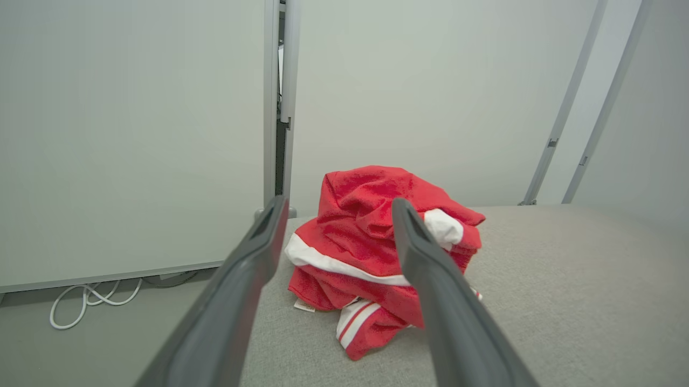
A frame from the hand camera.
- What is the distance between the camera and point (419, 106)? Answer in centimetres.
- Roughly 79.3 cm.
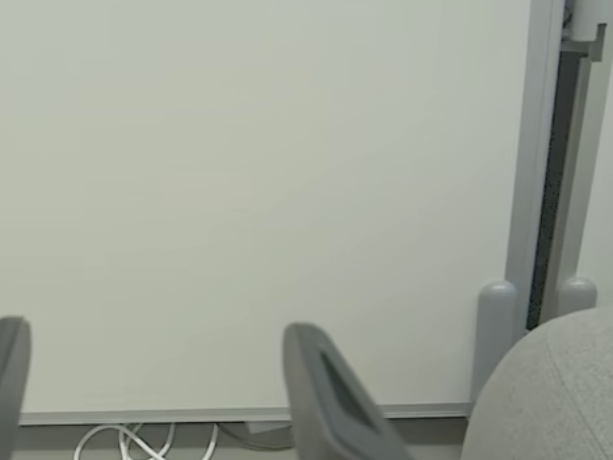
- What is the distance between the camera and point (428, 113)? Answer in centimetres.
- Roughly 70.8 cm.
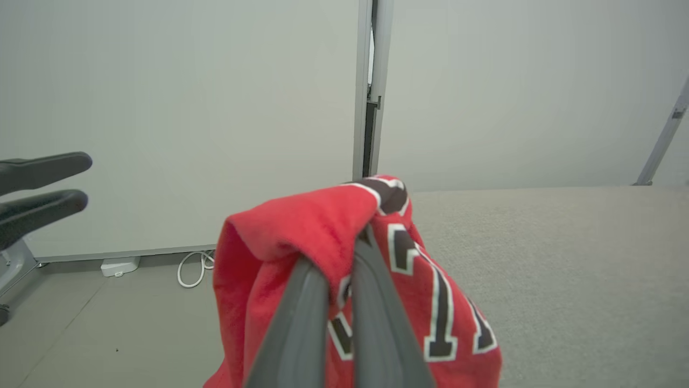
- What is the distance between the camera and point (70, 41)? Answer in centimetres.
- Roughly 52.1 cm.
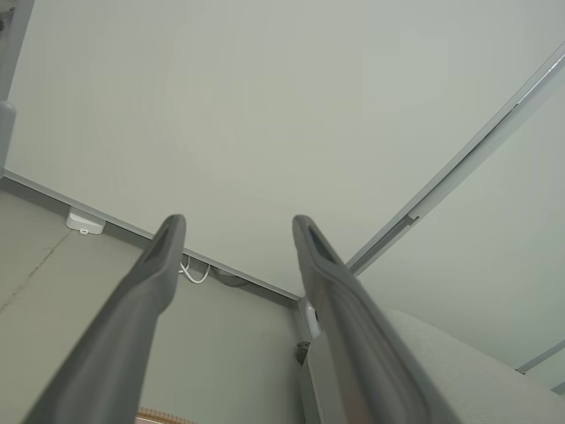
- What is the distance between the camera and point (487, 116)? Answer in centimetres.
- Roughly 73.5 cm.
